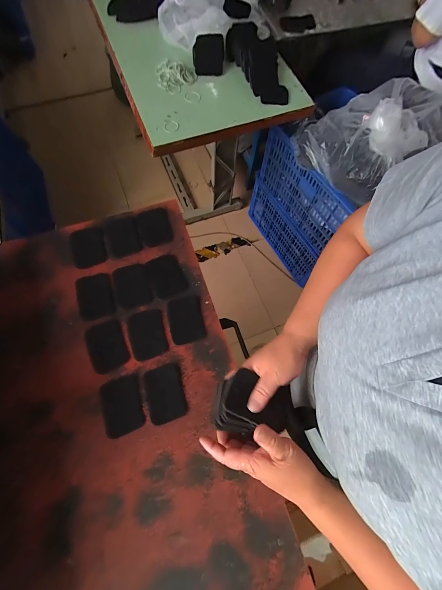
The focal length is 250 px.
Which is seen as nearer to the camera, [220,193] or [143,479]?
[143,479]

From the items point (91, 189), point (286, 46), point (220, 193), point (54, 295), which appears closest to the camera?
point (54, 295)

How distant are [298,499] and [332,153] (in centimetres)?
84.3

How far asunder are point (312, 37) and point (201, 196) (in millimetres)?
894

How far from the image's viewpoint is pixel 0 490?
367 mm

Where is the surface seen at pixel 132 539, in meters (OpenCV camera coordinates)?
(-0.130, 0.358, 0.370)

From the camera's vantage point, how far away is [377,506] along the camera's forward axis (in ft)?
0.671

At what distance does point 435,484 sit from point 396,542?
0.069 meters

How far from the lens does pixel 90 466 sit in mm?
397

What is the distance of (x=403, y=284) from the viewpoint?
0.212 m

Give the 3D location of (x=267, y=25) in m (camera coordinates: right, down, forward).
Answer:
(0.151, -0.872, 0.819)

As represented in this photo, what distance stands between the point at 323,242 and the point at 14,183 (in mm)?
1511

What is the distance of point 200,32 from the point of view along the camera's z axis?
841 mm

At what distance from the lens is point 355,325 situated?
0.247 m

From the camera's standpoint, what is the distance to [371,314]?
0.236m

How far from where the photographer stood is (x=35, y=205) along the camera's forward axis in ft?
4.403

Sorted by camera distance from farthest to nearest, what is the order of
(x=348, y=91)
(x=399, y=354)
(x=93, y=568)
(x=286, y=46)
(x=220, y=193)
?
(x=220, y=193), (x=348, y=91), (x=286, y=46), (x=93, y=568), (x=399, y=354)

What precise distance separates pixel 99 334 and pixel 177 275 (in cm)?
18.2

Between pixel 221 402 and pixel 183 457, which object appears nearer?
pixel 221 402

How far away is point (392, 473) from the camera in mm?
197

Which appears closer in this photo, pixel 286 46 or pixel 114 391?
pixel 114 391

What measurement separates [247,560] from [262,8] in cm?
142.9

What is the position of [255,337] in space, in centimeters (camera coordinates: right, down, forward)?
(17.2, 20.9, 125.2)
